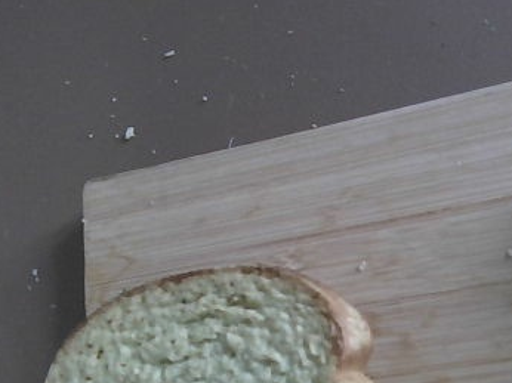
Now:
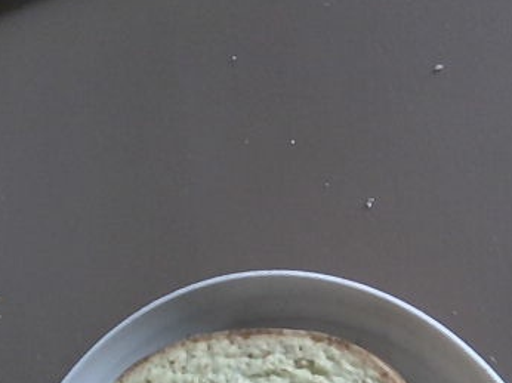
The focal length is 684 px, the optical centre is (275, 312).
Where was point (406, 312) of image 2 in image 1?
out of view
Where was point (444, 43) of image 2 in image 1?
out of view
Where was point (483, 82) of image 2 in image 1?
out of view
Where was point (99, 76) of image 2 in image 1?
out of view
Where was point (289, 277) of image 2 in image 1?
out of view
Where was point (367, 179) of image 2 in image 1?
out of view
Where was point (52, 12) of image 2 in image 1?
out of view
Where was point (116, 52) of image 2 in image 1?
out of view
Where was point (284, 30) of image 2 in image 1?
out of view
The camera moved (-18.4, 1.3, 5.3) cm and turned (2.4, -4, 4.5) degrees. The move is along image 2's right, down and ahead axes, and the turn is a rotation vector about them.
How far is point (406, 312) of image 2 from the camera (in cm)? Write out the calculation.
Match in image 1: out of view, so can't triangulate
Depth by eye ~ 21.5 cm
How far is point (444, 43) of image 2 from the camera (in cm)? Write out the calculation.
Match in image 1: out of view, so can't triangulate
Depth by eye ~ 26.5 cm
